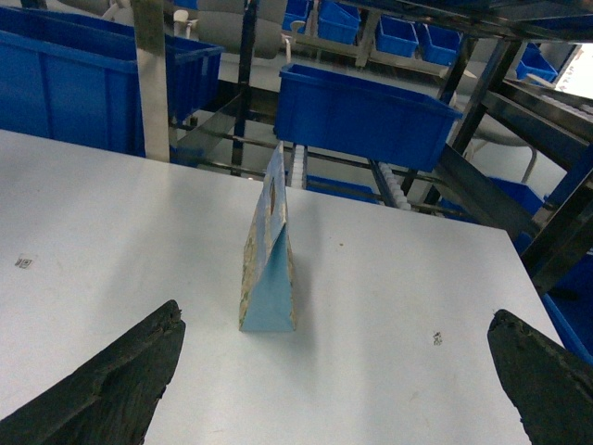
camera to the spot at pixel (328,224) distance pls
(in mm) I'd say 539 millimetres.
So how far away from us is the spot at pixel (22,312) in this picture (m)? Approximately 0.352 metres.
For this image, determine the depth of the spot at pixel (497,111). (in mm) Estimated at 1041 millimetres.
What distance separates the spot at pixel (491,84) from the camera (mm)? Somewhere near 1073 millimetres.
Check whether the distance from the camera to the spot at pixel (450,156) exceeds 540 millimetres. Yes
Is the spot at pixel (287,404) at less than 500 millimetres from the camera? Yes
